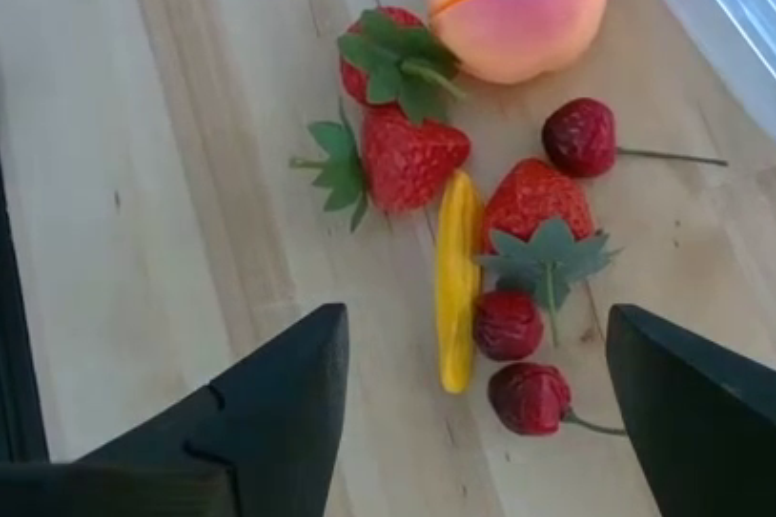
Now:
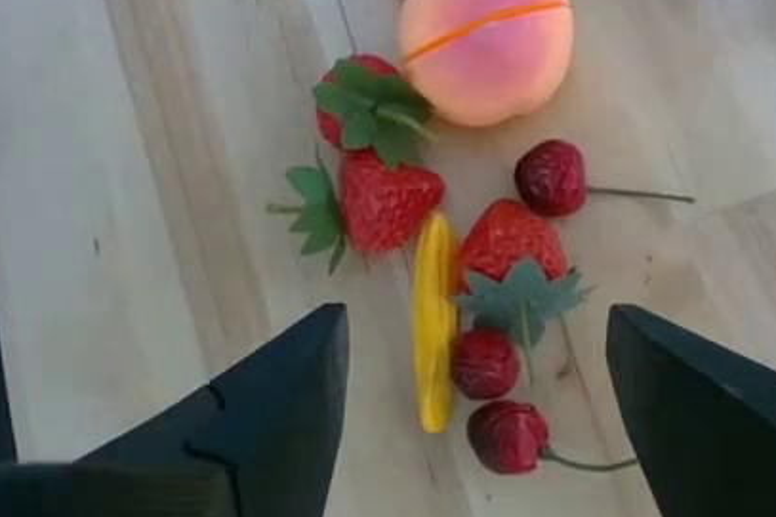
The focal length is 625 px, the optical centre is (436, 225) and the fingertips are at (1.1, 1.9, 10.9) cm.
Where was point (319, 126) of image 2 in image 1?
[343, 80]
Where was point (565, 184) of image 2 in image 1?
[594, 144]
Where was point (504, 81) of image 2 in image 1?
[534, 36]
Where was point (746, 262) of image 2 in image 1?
out of view
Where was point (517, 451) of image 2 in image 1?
[539, 412]
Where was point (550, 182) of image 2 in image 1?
[578, 142]
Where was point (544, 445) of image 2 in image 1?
[566, 408]
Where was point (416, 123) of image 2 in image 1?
[443, 78]
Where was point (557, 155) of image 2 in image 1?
[587, 114]
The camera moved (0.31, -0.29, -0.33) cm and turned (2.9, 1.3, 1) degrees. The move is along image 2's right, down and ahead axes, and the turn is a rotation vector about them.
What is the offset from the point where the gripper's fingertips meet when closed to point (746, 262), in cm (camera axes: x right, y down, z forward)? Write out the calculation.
In image 1: out of view, so can't triangulate
Depth ≈ 19.1 cm
Right of the camera = (x - centre x) * depth / focal length = (746 - 436) * 19.1 / 625 = 9.5 cm
Down from the camera = (y - centre y) * depth / focal length = (262 - 225) * 19.1 / 625 = 1.1 cm
Offset = (right, down, depth) - fingertips = (9.5, 1.1, 19.1) - (1.1, 1.9, 10.9) = (8.4, -0.8, 8.2) cm
Between the fingers? no
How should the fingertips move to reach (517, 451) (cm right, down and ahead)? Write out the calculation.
In image 1: (539, 412)
Lens distortion: small
Corrected for the turn = (539, 412) rotated by (-2.9, -1.3, -1) degrees = (530, 445)
Shift in x = 530 - 517 = 13 px
Pixels from centre = 530 - 436 = 94 px
Depth = (focal length * move right - pixels from centre * move ahead) / shift = (625 * 0.31 - 94 * (-0.33)) / 13 = (193.75 - (-31.02)) / 13 = 224.77 / 13 = 17.3 cm
Right of the camera = (x - centre x) * depth / focal length = (517 - 436) * 17.3 / 625 = 2.2 cm
Down from the camera = (y - centre y) * depth / focal length = (451 - 225) * 17.3 / 625 = 6.3 cm
Offset = (right, down, depth) - fingertips = (2.2, 6.3, 17.3) - (1.1, 1.9, 10.9) = (1.1, 4.4, 6.4) cm
Between the fingers? no
